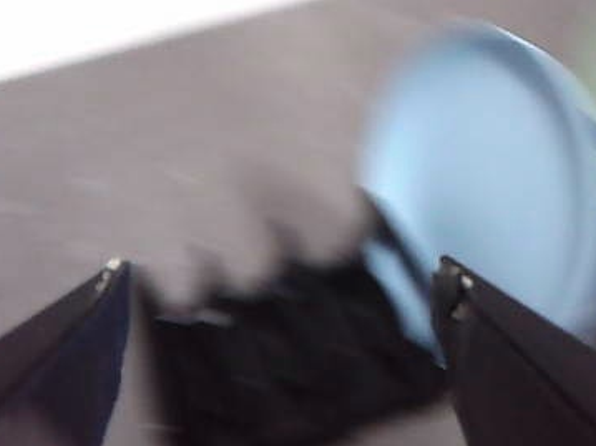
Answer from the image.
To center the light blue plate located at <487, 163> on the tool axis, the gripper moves 12.9 cm right and 11.4 cm down.
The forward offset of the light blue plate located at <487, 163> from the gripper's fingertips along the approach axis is 32.6 cm.
